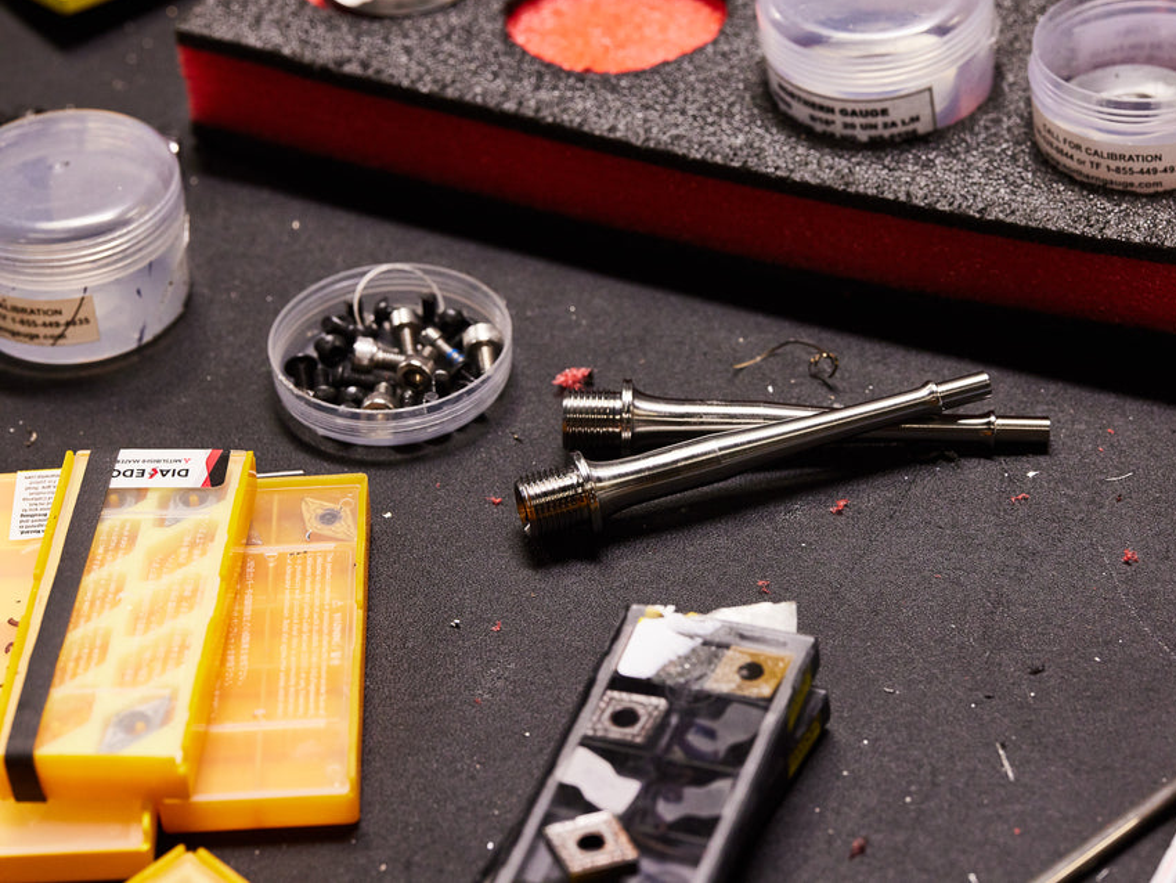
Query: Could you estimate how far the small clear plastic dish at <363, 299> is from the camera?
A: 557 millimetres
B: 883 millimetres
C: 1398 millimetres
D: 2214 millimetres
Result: A
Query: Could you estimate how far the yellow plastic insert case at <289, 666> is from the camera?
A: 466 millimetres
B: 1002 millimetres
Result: A
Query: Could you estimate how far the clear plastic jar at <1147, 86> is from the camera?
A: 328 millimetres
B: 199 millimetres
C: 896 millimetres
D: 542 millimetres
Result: D
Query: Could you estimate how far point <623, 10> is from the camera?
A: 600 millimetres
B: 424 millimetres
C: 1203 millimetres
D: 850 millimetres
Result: A
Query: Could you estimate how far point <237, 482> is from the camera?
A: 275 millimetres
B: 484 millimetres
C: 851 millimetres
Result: B
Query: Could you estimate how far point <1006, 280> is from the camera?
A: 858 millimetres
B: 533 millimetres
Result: B
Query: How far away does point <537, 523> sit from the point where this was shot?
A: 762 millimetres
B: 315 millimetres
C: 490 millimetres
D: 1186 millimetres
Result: C
